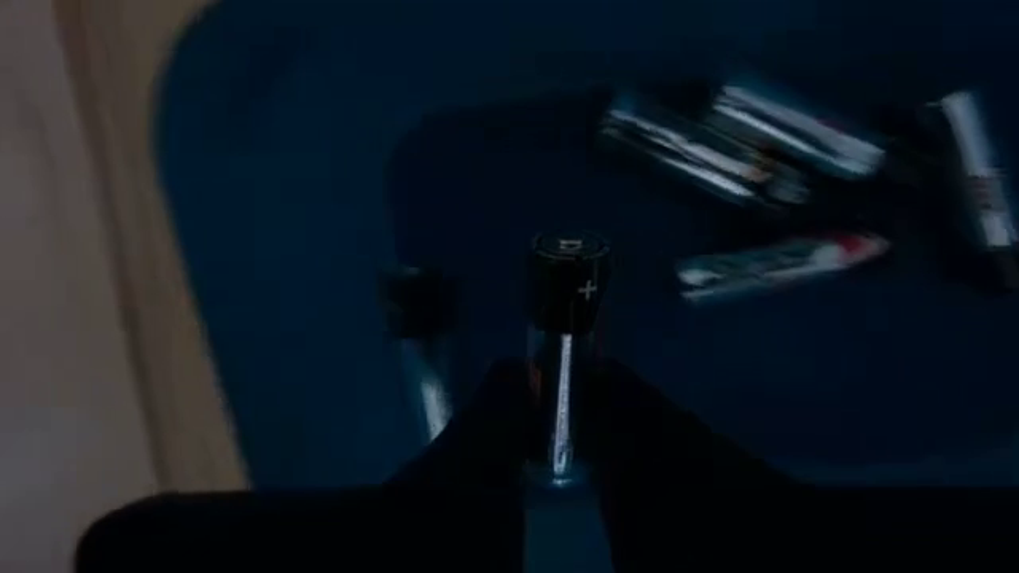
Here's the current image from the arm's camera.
Query: What would the thin battery at (720, 277) measure tip to tip? [millimetres]
Result: 52 millimetres
Query: Which has the lower depth value, the small dark cylindrical battery at (567, 263) or the thin battery at (720, 277)?
Result: the small dark cylindrical battery
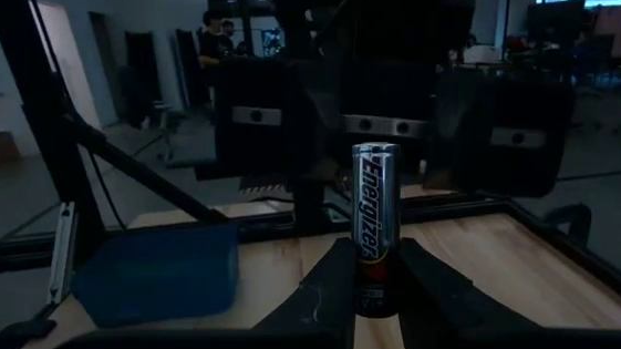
Query: What would the Energizer battery measure tip to tip? [millimetres]
Result: 49 millimetres
